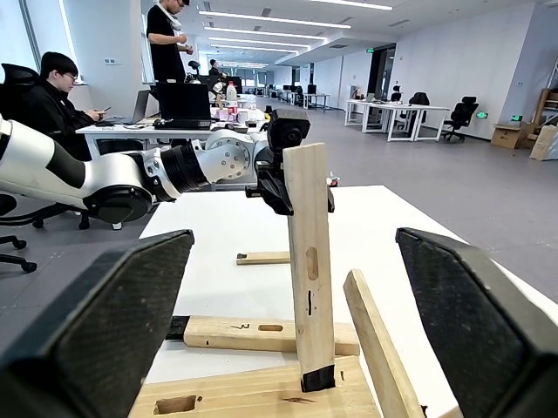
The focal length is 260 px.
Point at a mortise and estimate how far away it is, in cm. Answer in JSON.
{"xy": [310, 252], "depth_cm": 24.1}
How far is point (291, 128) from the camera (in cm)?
27.5
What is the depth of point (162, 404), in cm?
25.7
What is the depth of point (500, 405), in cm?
5.2
